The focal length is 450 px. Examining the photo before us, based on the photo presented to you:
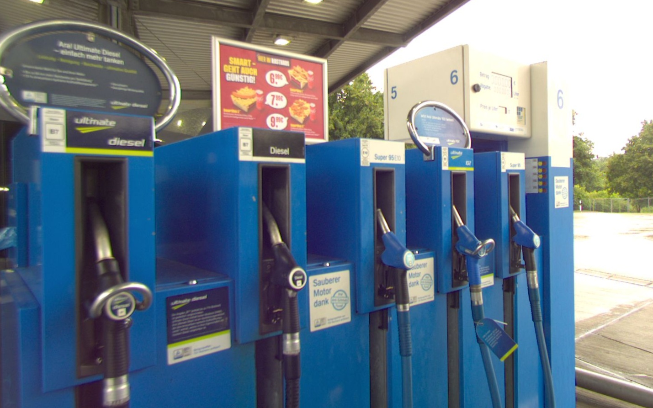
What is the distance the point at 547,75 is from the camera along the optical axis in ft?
6.78

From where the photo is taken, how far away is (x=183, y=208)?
223 cm

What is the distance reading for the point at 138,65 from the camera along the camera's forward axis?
108cm

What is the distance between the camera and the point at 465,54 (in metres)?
1.80

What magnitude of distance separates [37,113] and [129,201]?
124cm

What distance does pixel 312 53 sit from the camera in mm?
1642

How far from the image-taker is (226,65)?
4.75 ft

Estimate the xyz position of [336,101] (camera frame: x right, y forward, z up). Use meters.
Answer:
(0.04, 1.61, 0.35)

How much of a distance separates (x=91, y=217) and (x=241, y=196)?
0.56 meters

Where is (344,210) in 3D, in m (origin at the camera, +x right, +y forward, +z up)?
(0.08, 2.05, -0.03)

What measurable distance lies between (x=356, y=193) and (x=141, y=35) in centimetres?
124

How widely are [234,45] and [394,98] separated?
0.93 meters

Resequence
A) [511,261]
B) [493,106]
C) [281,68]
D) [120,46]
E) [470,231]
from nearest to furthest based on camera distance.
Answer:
[120,46]
[281,68]
[493,106]
[511,261]
[470,231]

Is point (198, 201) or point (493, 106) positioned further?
point (198, 201)

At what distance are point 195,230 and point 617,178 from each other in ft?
210

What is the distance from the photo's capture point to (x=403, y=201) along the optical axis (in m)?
1.95

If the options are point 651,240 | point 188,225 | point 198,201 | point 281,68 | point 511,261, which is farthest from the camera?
point 651,240

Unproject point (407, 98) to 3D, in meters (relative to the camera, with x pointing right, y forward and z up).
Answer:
(0.40, 2.20, 0.50)

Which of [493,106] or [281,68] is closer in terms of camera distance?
[281,68]

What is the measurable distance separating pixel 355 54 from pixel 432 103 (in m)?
0.47

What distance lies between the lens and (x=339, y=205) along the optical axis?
2.13 metres

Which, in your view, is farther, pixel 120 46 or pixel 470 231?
pixel 470 231

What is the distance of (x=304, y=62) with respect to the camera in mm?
1501
